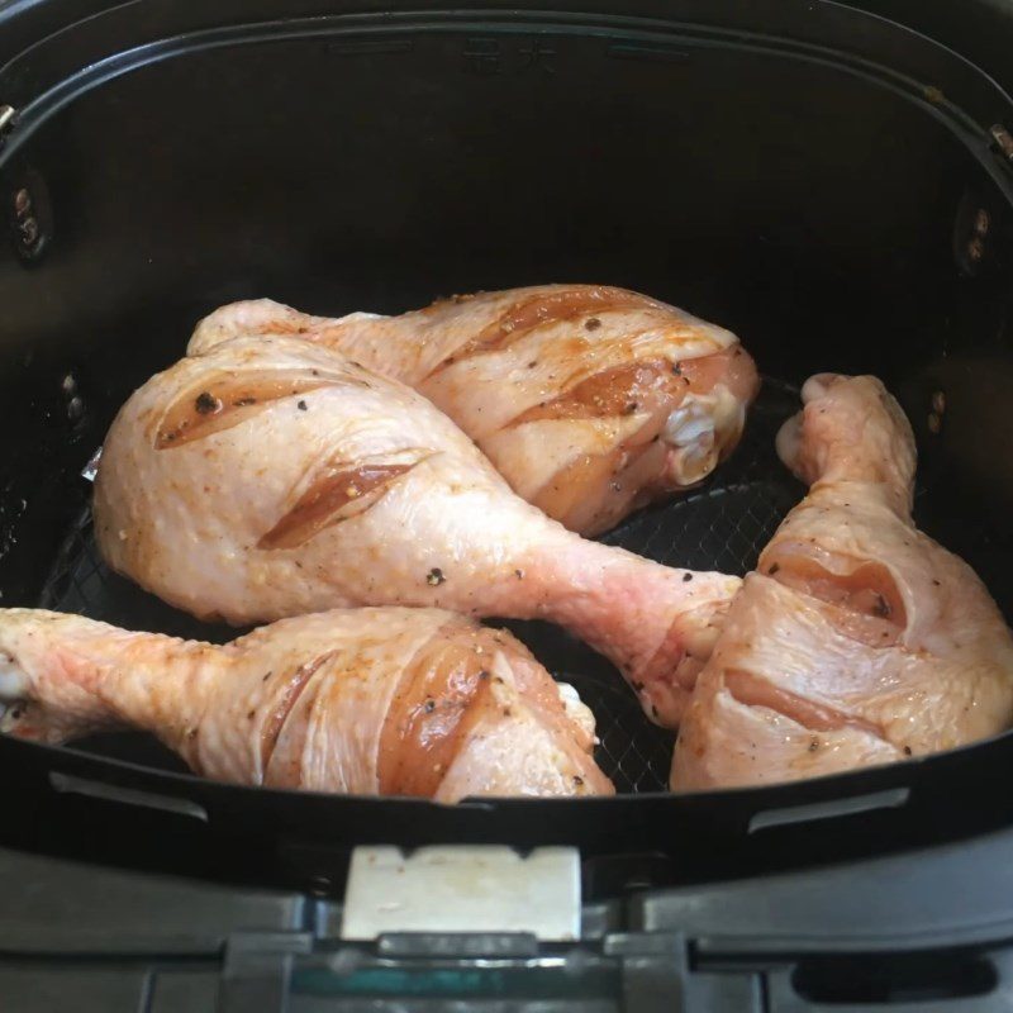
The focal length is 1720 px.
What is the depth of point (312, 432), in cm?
35.8
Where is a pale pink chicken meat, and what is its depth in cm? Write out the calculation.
Pixel: (364, 514)
Edge pixels: (110, 433), (713, 626)
Size in the image = √((713 − 110)² + (626 − 433)²) = 633 px
Physical size ≈ 13.2 cm
Distance = focal length × physical size ÷ size in the image = 1720 × 13.2 ÷ 633 = 35.9 cm
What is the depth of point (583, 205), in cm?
41.1
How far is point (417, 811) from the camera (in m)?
0.26
